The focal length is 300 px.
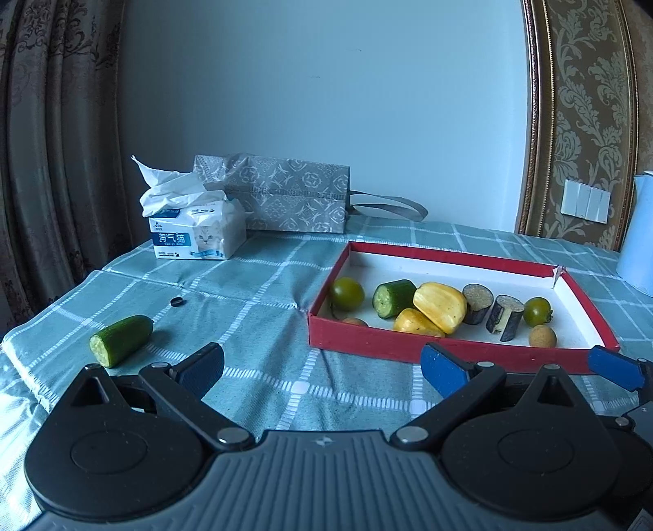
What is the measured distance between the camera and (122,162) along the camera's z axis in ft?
2.874

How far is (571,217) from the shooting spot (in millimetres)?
593

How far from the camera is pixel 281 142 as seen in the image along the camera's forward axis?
774 mm

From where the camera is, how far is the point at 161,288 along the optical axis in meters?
0.351

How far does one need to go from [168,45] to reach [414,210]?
91.6cm

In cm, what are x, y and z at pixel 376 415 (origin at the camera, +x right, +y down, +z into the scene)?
(3.8, 10.2, 20.1)

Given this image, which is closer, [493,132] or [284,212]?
[284,212]

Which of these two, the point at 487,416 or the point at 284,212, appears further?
the point at 284,212

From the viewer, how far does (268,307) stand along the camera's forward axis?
32.1cm

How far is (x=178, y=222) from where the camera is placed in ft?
1.338

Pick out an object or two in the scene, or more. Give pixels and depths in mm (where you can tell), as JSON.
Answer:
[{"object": "grey patterned bag", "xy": [286, 200], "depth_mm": 517}, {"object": "worktop", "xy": [261, 368], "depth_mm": 239}, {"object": "small black ring", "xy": [176, 301]}, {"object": "tissue pack", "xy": [196, 235], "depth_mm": 411}]

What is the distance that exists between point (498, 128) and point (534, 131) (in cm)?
11.8

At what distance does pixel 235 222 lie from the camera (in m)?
0.451

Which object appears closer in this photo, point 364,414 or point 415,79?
point 364,414

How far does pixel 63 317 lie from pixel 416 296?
41.8cm

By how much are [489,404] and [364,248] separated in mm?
343

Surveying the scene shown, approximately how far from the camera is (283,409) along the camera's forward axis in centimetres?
20.6

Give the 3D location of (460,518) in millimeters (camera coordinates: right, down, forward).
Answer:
(23, 41, 35)
